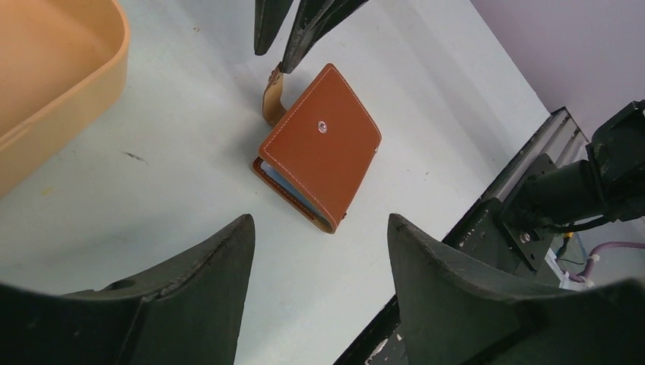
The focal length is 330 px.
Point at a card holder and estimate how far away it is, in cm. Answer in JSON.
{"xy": [316, 151], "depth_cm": 22.3}
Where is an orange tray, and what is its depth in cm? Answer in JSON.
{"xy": [65, 36], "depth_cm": 18.9}
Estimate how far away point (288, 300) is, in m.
0.201
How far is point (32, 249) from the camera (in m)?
0.149
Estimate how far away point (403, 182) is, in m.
0.297
